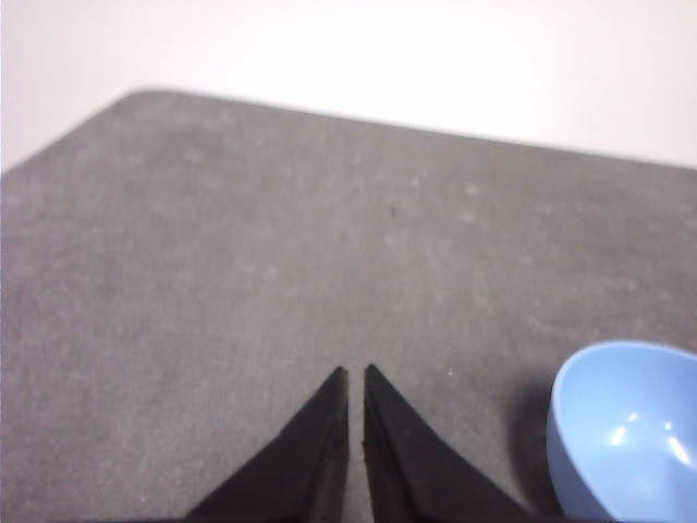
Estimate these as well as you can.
### I need to point straight at the blue bowl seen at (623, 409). How much left/right, how much up/down? Roughly is fine.
0.14 meters right, 0.10 meters down

### Along the direction of approach, how far does the blue bowl lie ahead of the tips? Roughly is fine.
0.12 meters

